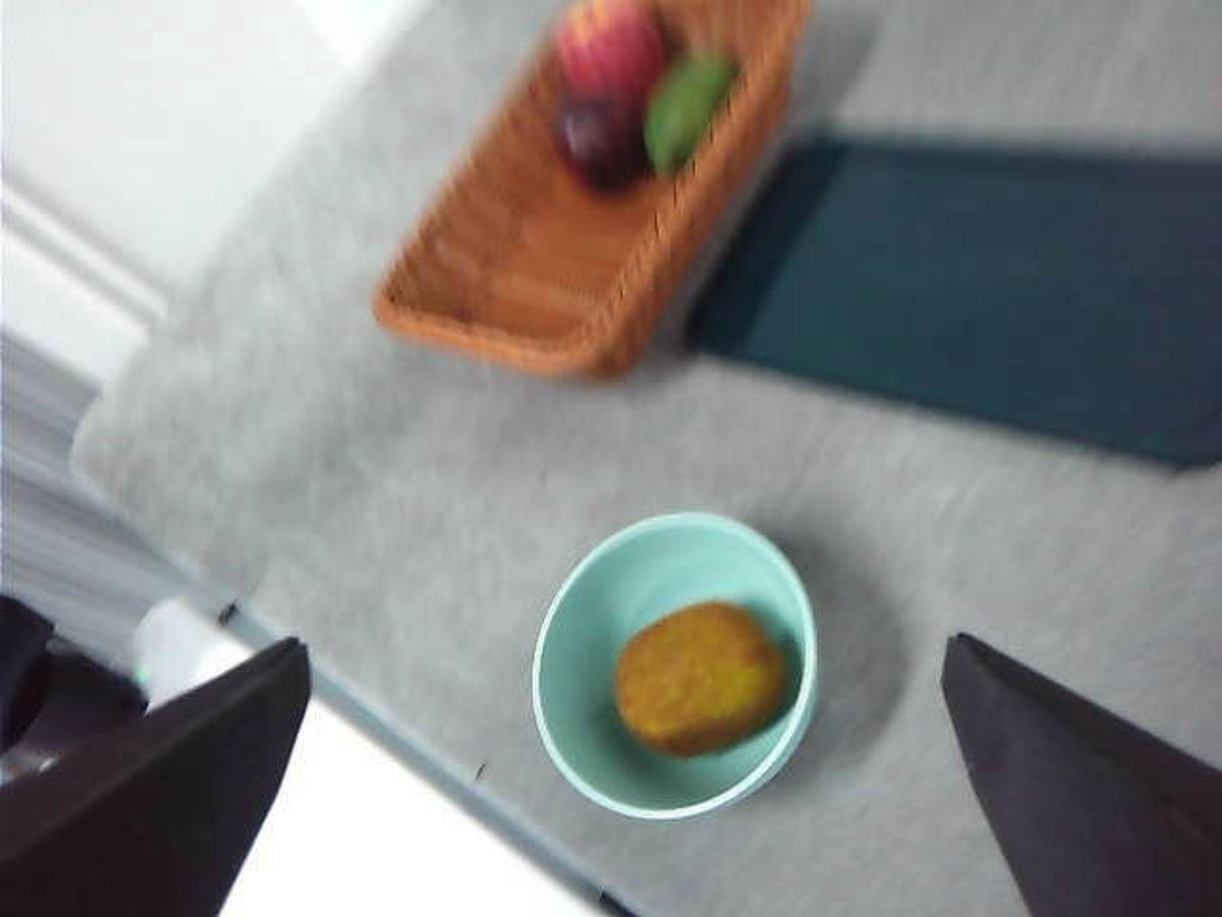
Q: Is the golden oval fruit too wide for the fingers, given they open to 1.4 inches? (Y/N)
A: Y
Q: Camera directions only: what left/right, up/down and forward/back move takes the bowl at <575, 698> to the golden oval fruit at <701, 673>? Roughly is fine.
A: Right: 2 inches, up: 1 inch and back: 1 inch
